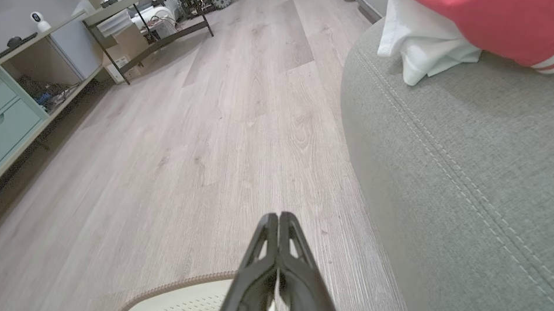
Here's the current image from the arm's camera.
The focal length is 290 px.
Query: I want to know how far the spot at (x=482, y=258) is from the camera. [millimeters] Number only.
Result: 187
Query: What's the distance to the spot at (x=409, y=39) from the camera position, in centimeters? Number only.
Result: 31.5
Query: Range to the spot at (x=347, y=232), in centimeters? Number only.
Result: 61.7
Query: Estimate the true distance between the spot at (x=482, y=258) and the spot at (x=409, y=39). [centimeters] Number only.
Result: 22.9
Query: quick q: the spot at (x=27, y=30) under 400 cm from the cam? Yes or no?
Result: Yes
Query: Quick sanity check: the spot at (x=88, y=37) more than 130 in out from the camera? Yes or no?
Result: No
